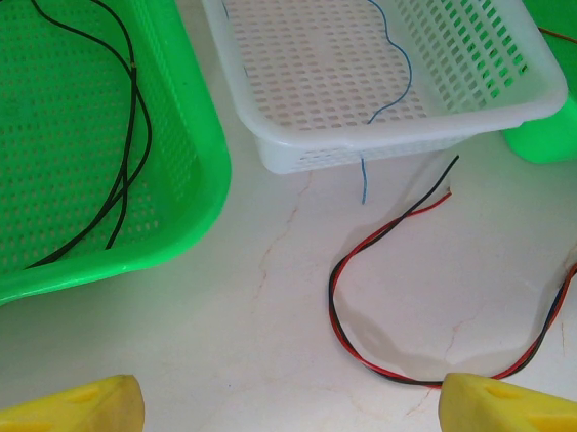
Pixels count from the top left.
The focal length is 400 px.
Left or right: which direction should I push the green basket @ <43, 94> to widen its gap from the photo's centre line?
Answer: left
Which side of the image is free of the green basket @ <43, 94>, right or left?
Answer: right
